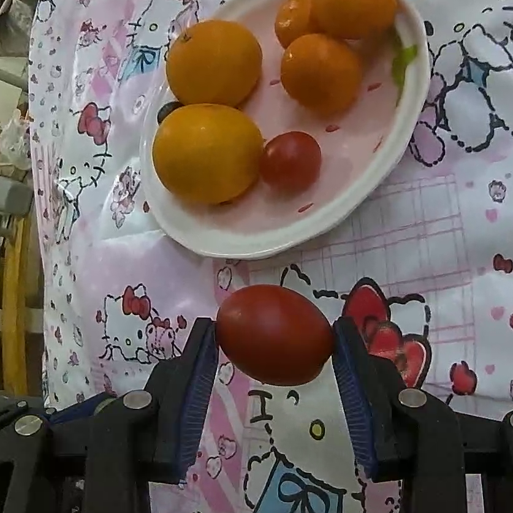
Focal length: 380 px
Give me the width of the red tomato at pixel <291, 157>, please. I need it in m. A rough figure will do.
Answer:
roughly 0.03 m
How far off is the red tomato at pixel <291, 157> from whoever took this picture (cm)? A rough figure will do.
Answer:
Maybe 18 cm.
